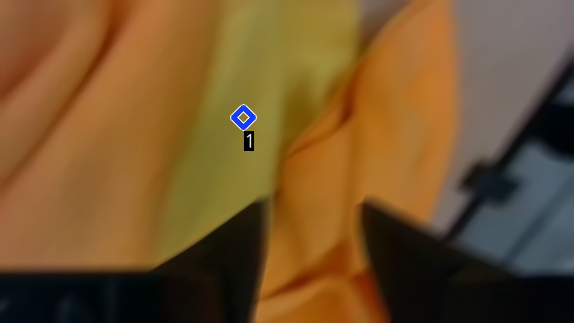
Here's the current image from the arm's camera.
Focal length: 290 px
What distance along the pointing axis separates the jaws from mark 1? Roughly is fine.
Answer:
3 cm
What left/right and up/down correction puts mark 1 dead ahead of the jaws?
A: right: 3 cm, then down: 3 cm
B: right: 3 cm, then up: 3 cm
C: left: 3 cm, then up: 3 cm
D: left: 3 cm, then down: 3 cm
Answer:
C
